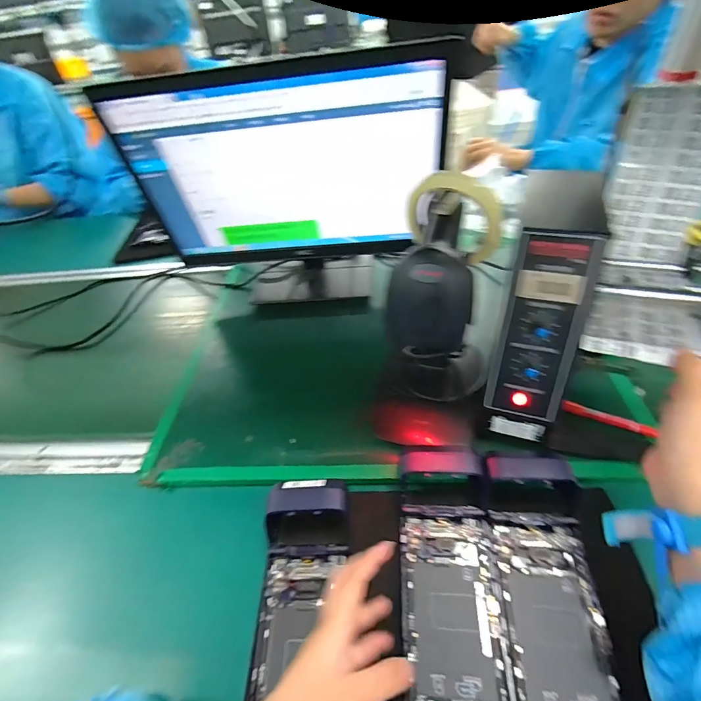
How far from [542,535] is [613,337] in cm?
19.3

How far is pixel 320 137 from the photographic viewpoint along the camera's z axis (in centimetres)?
58.7

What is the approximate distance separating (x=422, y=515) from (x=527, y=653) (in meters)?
0.13

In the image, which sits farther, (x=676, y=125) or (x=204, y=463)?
(x=204, y=463)

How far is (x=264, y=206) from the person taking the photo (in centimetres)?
62.1

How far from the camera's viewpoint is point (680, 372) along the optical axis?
0.29 m

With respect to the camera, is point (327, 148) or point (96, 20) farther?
point (96, 20)

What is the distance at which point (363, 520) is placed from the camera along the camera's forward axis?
394mm

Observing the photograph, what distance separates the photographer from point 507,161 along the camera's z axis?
0.85 metres

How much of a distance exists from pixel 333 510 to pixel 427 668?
0.14 m

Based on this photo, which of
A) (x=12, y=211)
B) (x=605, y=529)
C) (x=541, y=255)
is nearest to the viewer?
(x=605, y=529)

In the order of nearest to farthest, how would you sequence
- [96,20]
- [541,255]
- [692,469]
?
[692,469] → [541,255] → [96,20]

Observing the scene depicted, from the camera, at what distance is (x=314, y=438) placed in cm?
46.8

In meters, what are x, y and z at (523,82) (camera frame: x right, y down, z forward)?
(0.540, -0.839, 1.186)

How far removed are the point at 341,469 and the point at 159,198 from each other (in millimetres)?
481

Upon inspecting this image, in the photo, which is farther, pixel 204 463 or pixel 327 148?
pixel 327 148

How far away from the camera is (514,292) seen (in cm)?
34.7

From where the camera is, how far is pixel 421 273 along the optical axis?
283 mm

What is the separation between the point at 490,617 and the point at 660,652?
4.42 inches

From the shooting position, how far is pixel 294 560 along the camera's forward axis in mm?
364

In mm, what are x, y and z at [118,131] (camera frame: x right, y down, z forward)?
(-293, -275, 477)

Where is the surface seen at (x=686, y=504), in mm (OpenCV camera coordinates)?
(226, 103, 255)

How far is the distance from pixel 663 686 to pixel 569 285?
28.2 centimetres
